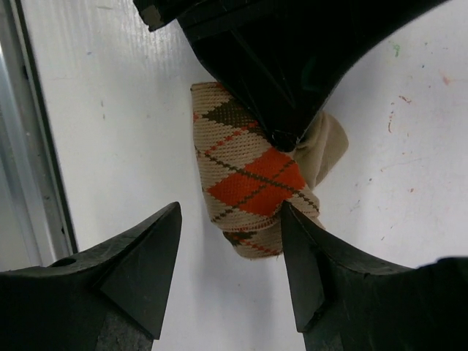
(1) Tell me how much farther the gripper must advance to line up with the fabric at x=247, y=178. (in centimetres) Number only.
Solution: 0.8
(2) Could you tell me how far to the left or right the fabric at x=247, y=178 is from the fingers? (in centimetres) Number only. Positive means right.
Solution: 0.9
